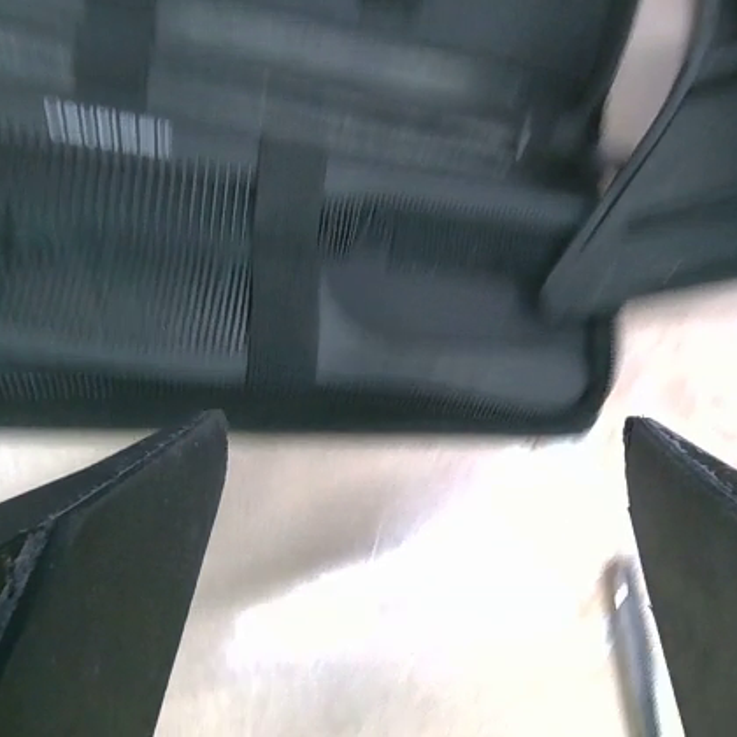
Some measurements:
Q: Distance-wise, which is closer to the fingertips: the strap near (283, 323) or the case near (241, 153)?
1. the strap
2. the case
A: 1
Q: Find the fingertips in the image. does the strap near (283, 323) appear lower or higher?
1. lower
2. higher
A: 2
